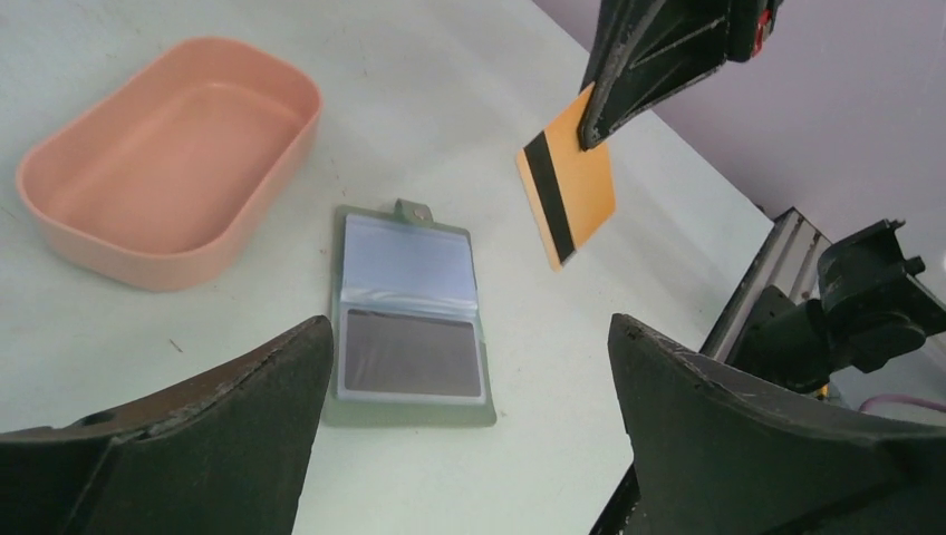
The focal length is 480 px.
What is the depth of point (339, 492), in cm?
25.0
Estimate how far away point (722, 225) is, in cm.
56.3
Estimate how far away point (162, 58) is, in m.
0.31
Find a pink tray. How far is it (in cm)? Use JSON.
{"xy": [152, 184], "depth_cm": 29.8}
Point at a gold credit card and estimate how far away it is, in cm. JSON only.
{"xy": [562, 172], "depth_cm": 22.1}
